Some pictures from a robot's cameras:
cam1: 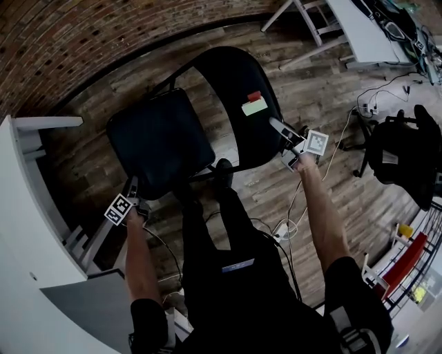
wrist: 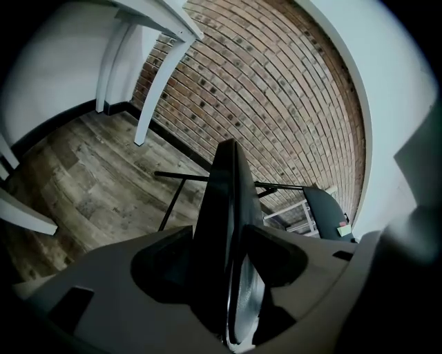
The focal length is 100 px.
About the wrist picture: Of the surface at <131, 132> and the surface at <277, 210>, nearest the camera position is the surface at <131, 132>.
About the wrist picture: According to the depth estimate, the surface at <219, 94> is 0.56m from the camera.
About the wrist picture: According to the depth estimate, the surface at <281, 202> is 1.12m from the camera.
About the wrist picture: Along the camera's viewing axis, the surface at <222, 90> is 0.54m out.
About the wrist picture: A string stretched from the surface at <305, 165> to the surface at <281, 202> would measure 0.54m.
